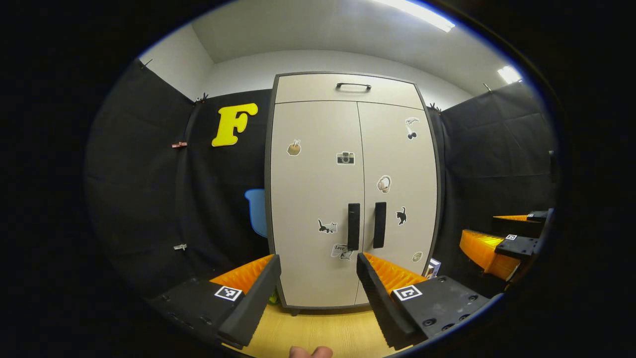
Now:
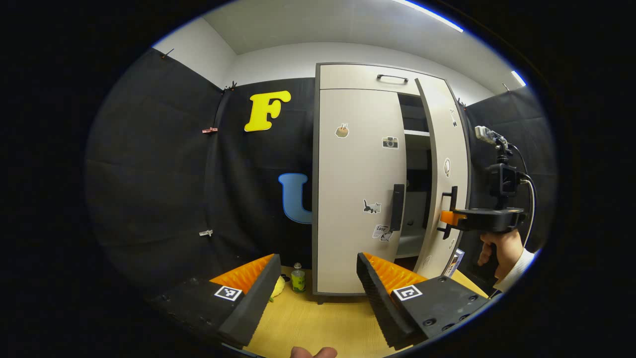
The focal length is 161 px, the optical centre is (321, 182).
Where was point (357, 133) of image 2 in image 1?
[310, 150]
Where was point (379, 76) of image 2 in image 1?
[339, 85]
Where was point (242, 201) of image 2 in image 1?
[212, 216]
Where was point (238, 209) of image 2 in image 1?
[208, 224]
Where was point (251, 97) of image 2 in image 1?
[220, 110]
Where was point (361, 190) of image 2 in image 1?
[316, 209]
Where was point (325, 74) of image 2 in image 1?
[283, 87]
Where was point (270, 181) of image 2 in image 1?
[237, 197]
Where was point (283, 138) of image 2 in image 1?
[250, 153]
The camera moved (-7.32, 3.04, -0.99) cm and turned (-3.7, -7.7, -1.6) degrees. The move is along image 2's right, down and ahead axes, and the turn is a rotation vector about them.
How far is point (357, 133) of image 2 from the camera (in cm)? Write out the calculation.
Same point in image 1: (310, 150)
Lens distortion: too large to triangulate
Depth ≈ 43.5 cm
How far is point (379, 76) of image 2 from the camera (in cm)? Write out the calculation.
Same point in image 1: (339, 85)
Lens distortion: too large to triangulate
Depth ≈ 40.8 cm
